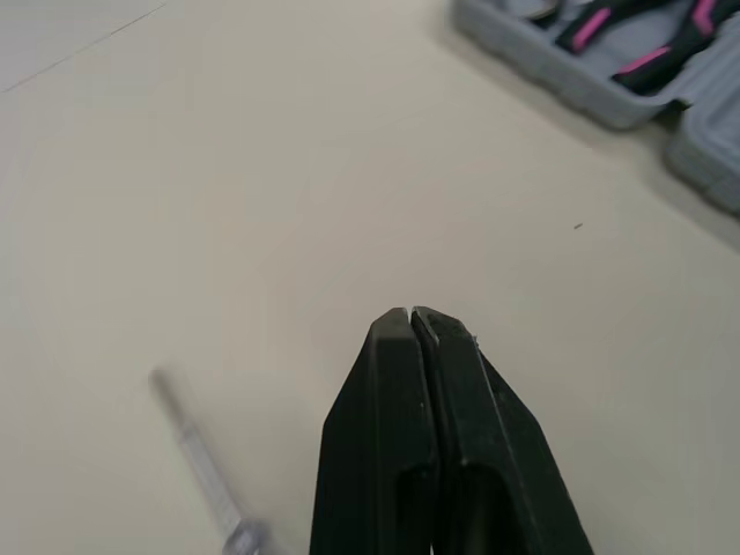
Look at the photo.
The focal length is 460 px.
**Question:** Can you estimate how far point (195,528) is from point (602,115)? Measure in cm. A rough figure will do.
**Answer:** 23 centimeters.

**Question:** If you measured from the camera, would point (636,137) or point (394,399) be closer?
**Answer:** Point (394,399).

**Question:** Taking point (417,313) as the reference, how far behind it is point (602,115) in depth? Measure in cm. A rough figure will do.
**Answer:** 12 centimeters.

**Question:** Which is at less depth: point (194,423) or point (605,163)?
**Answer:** Point (194,423).

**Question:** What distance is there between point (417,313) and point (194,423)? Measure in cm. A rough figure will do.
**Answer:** 11 centimeters.

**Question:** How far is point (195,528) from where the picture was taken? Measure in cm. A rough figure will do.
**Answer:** 15 centimeters.

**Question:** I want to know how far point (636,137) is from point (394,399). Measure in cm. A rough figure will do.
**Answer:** 20 centimeters.

